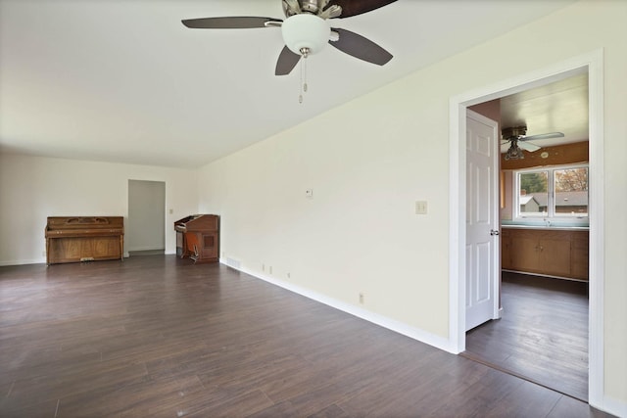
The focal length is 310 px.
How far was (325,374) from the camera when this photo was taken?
214 centimetres

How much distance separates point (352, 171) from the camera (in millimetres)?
3389

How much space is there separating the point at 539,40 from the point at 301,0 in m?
1.63

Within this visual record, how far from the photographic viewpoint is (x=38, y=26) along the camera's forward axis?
2.01 meters

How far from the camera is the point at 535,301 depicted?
3.91 meters

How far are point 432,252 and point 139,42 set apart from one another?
2772 mm

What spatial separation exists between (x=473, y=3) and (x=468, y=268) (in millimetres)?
2114

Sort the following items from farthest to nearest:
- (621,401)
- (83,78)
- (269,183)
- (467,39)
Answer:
(269,183) → (83,78) → (467,39) → (621,401)

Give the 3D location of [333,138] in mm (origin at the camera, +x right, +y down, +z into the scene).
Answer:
(239, -840, 3660)

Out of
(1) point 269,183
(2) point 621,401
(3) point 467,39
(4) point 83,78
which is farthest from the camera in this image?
(1) point 269,183

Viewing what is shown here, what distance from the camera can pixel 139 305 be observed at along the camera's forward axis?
3.68 meters

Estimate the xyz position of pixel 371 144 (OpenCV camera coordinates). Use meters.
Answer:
(0.60, -0.66, 3.15)

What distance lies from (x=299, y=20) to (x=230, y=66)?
1347mm

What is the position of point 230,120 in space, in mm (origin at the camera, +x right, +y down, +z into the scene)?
(-1106, -1178, 4109)

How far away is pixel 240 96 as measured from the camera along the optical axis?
327 centimetres

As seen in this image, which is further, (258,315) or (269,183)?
(269,183)

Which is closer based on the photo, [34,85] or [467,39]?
[467,39]

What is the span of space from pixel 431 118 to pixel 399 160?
45cm

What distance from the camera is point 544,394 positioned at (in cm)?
190

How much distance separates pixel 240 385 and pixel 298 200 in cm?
262

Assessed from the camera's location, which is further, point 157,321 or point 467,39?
point 157,321

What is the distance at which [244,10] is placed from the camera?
6.19 ft

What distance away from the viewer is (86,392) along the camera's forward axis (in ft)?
6.32
